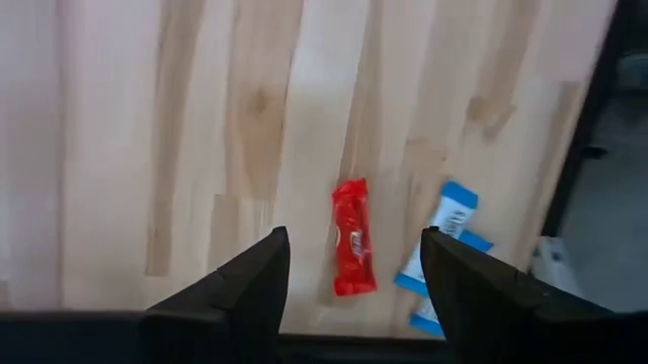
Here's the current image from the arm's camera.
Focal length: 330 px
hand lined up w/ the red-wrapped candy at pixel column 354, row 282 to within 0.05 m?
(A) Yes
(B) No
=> B
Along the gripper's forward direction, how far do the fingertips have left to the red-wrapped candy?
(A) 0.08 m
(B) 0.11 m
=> B
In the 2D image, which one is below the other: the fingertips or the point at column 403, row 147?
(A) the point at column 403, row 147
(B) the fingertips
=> B
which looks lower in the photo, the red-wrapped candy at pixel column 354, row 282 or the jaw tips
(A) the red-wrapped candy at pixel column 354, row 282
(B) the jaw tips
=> A
